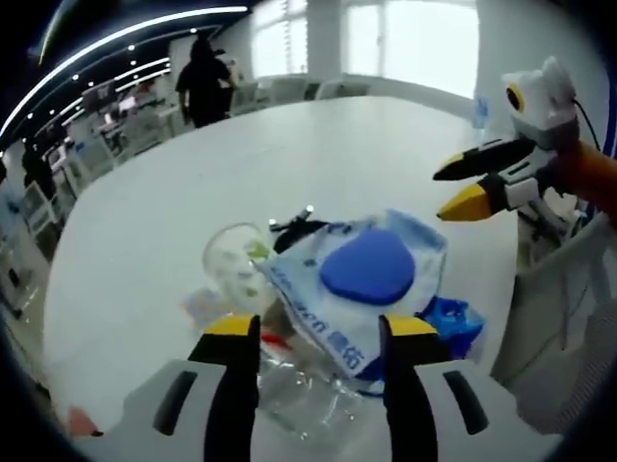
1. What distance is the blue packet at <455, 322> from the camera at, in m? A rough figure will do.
0.16 m
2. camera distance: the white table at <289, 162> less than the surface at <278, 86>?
yes
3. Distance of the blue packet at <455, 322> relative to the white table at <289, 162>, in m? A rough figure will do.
0.41 m
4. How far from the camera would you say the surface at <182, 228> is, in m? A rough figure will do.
0.29 m
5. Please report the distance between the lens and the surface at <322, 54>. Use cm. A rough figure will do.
220 cm
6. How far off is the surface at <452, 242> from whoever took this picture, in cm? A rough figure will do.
25 cm
